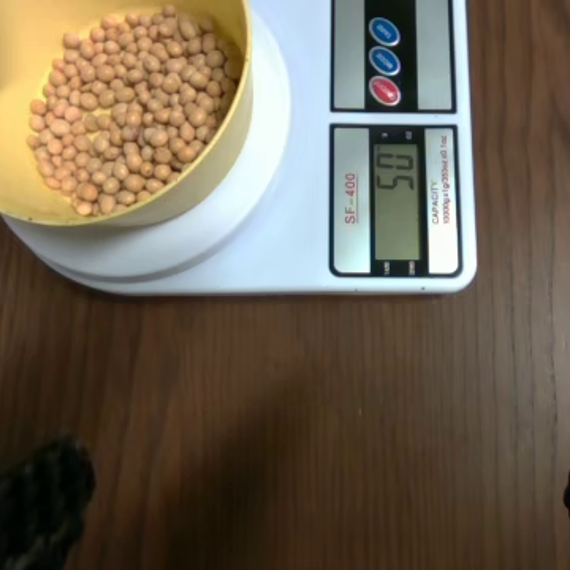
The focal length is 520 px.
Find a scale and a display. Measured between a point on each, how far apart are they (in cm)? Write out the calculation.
Scale: pixel (334, 214), depth: about 21.6 cm
Display: pixel (398, 179), depth: about 21.9 cm
Offset across the image: about 3.1 cm
Depth offset = 21.9 - 21.6 = 0.3 cm
Straight-line distance = sqrt(offset across the image^2 + depth offset^2) = sqrt(3.1^2 + 0.3^2) = 3.1 cm
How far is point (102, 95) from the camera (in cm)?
20.9
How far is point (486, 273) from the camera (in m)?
0.223
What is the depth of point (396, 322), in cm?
22.3
